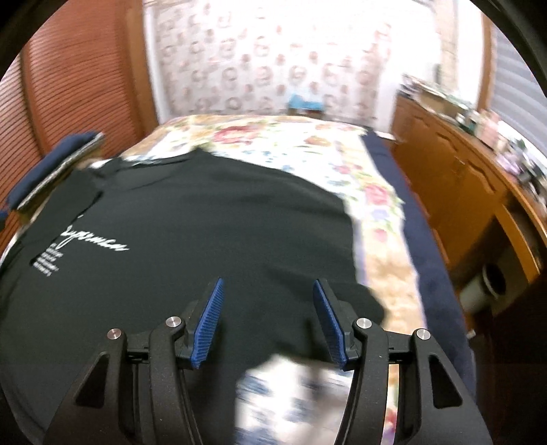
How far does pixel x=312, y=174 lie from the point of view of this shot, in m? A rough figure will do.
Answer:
Somewhere near 0.77 metres.
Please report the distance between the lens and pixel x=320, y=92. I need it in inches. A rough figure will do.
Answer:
Looks like 64 inches.
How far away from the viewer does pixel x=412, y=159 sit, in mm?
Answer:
Somewhere near 1344 millimetres.
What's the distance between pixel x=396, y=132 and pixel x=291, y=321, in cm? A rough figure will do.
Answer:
Best guess: 213 centimetres.
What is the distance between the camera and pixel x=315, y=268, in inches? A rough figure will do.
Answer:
Its depth is about 7 inches.
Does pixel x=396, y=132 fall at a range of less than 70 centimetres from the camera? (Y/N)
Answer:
N
